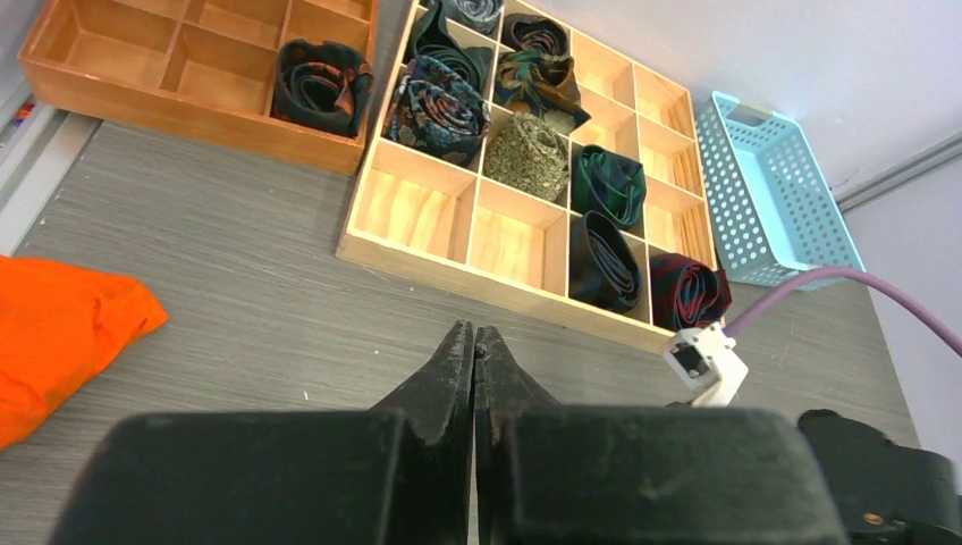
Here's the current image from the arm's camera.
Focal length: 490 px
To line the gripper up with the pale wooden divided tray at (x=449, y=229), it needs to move 29 millimeters to the left.
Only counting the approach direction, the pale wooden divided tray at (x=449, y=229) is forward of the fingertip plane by 284 millimeters.
